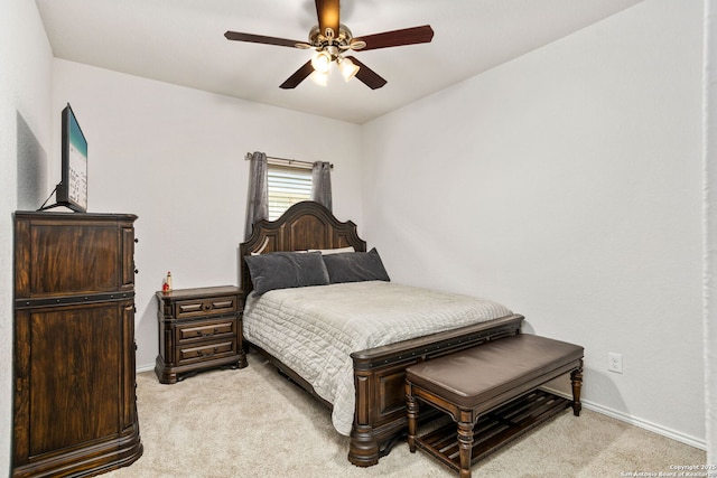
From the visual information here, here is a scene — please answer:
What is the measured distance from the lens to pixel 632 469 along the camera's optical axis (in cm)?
201

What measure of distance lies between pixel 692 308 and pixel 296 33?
3.16m

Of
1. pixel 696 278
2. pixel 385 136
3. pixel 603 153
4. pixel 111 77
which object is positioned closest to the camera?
pixel 696 278

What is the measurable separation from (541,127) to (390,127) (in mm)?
1946

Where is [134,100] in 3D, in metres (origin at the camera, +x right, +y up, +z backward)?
(-2.07, 1.28, -3.49)

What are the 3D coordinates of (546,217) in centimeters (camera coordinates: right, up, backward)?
(147, 17, -296)

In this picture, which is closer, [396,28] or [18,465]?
[18,465]

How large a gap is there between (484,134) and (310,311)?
220 centimetres

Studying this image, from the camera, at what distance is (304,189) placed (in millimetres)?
4570

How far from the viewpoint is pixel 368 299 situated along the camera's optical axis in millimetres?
3062

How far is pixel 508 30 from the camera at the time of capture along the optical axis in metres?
2.76

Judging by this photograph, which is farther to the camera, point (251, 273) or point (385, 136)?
point (385, 136)

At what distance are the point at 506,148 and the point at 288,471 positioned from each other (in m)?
2.87

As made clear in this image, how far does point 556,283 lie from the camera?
9.51 feet

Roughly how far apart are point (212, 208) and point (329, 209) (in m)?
1.37

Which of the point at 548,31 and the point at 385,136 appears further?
the point at 385,136

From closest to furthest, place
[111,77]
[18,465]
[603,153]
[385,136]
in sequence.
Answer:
[18,465], [603,153], [111,77], [385,136]

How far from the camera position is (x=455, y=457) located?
6.68 ft

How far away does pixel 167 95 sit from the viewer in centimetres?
366

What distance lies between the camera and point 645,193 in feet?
7.97

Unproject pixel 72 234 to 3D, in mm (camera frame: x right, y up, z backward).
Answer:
(-1517, 24, -2004)

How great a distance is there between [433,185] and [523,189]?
104cm

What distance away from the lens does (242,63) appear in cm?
323
